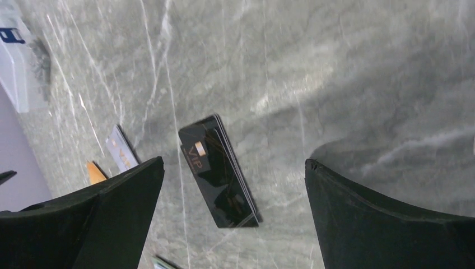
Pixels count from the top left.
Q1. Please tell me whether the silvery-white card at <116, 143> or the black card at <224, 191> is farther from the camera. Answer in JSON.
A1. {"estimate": "silvery-white card"}

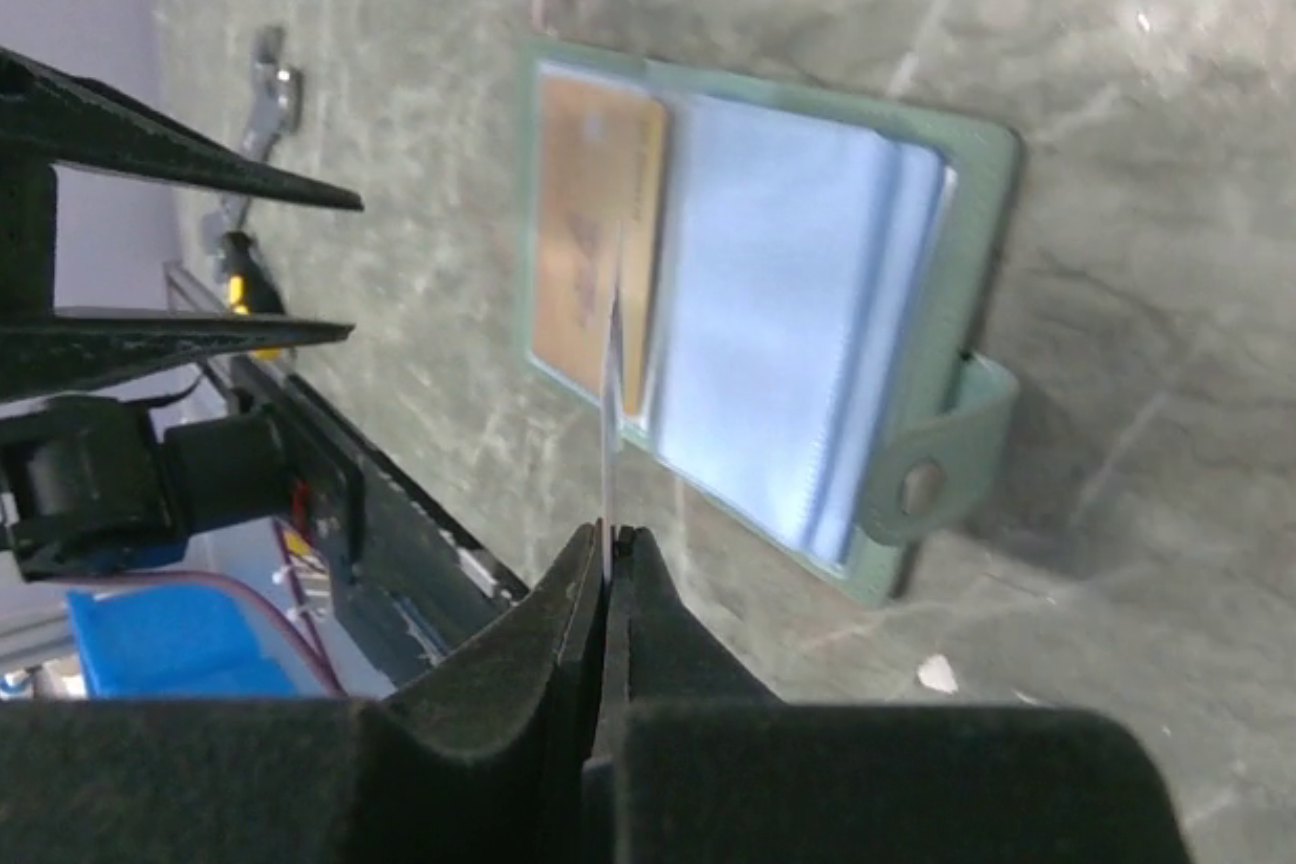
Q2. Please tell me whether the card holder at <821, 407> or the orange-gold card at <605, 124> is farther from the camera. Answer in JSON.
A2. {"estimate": "orange-gold card"}

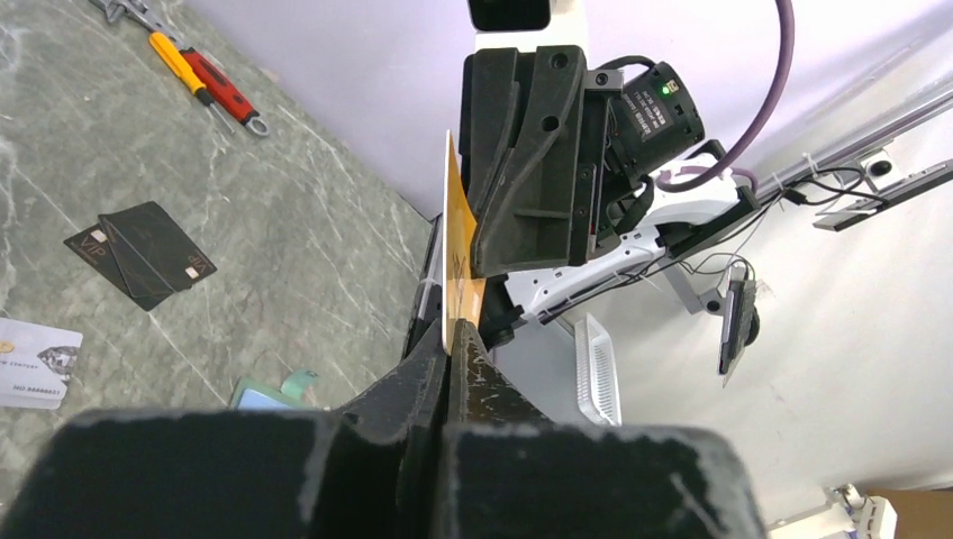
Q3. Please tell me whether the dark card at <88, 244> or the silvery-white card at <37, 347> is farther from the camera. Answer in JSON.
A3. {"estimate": "dark card"}

